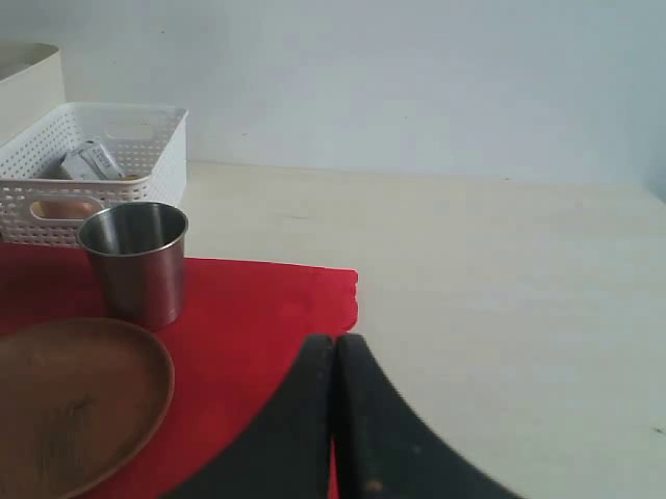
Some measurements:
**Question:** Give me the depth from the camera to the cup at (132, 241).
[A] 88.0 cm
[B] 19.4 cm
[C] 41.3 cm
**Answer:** C

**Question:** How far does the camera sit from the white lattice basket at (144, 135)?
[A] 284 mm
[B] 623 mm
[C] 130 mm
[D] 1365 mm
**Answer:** B

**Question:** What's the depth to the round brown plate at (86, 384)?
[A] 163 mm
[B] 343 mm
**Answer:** B

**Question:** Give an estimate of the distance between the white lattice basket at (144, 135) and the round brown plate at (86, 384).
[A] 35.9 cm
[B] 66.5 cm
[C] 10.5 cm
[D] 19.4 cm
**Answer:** A

